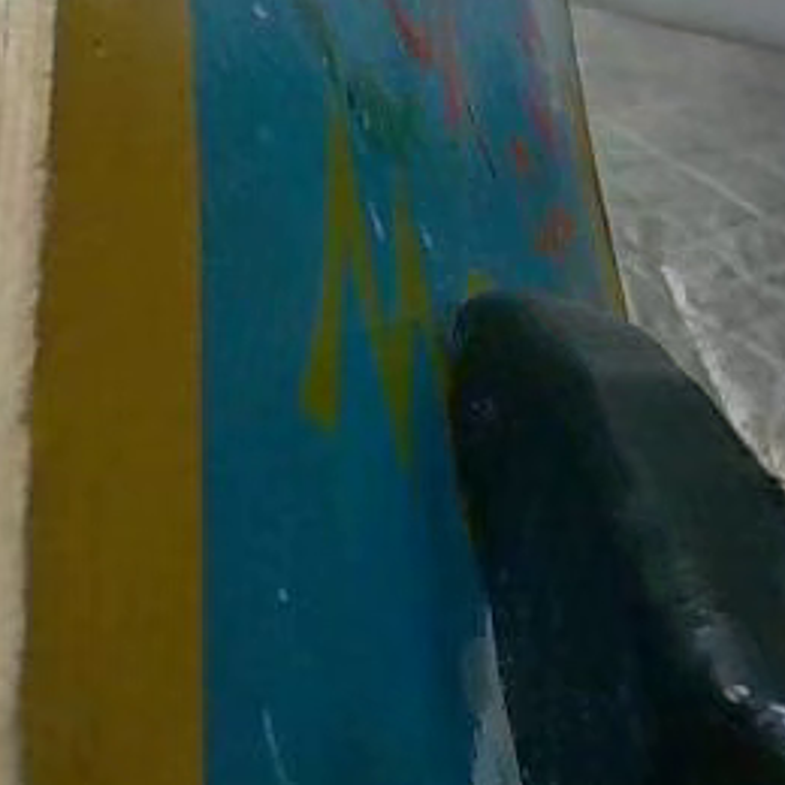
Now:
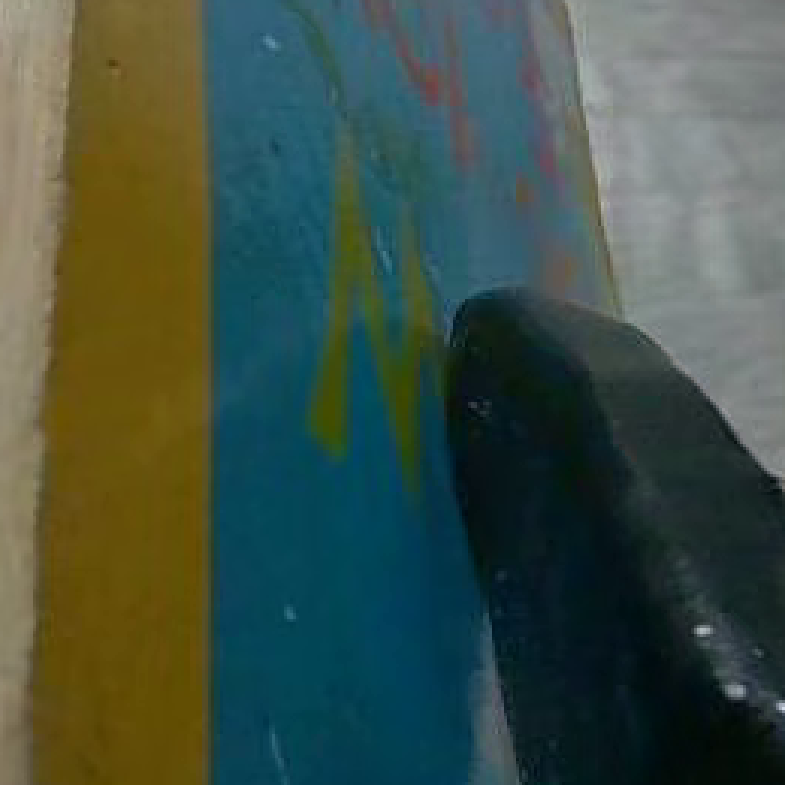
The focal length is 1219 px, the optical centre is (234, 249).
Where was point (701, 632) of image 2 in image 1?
on the gripper
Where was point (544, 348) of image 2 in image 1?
on the gripper
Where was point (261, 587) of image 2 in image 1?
on the gripper
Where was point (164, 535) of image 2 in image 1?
on the gripper
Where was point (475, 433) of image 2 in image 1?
on the gripper
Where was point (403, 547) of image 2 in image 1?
on the gripper
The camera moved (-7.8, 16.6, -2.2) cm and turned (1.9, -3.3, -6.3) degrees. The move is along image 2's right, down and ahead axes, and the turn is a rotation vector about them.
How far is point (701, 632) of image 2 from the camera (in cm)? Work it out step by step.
Same point in image 1: it moves with the camera, so can't triangulate
Estimated depth ≈ 6.0 cm
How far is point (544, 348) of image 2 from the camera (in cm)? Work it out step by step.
Same point in image 1: it moves with the camera, so can't triangulate
Estimated depth ≈ 8.6 cm
